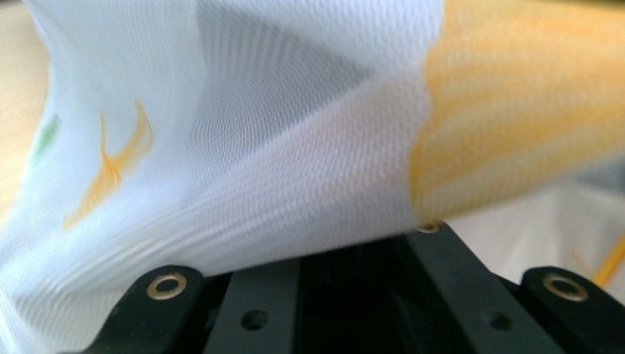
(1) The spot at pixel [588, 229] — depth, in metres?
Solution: 0.199 metres
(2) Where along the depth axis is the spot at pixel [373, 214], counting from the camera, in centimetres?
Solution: 6.8 centimetres
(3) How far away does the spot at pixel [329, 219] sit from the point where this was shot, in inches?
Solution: 2.7 inches
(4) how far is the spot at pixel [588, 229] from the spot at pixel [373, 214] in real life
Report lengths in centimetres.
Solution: 20.9 centimetres
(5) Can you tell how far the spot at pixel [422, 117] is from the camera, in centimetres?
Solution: 6.4 centimetres
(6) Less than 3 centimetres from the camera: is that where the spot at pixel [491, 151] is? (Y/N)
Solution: N
